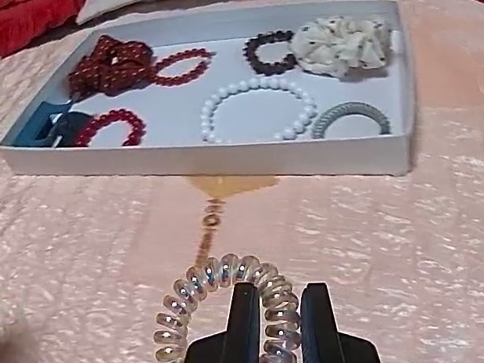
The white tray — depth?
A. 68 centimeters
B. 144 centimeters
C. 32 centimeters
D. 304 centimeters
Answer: C
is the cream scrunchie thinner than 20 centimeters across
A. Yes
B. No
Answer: A
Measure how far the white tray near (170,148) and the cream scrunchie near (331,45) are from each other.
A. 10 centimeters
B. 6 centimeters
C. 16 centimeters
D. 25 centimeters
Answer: C
